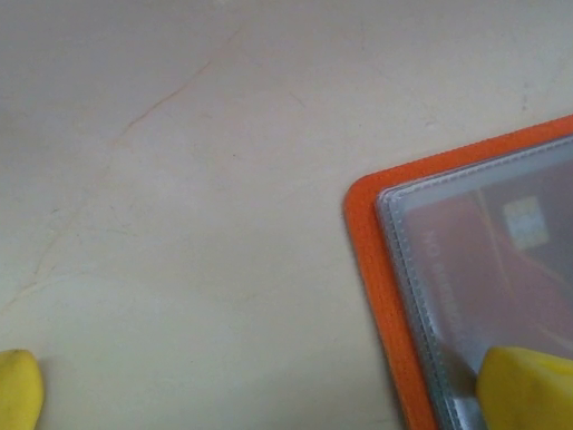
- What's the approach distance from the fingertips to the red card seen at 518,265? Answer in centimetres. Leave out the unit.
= 1.8
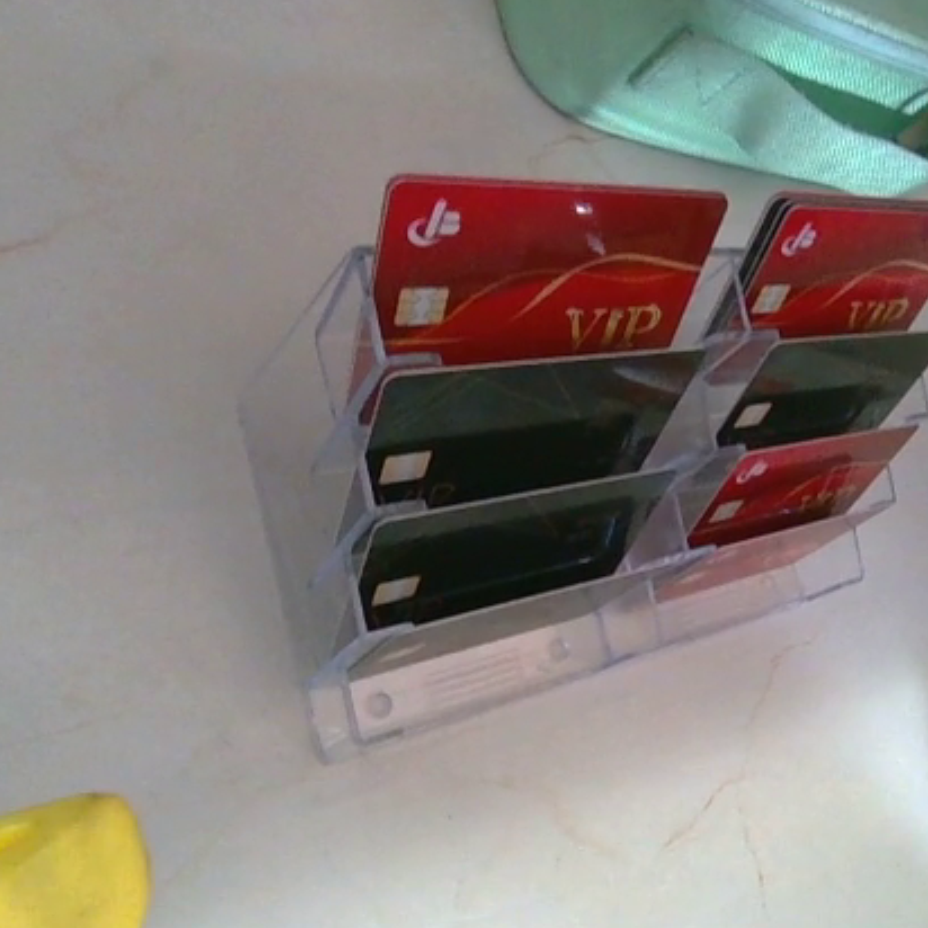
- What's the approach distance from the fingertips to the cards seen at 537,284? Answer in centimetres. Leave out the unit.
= 12.3
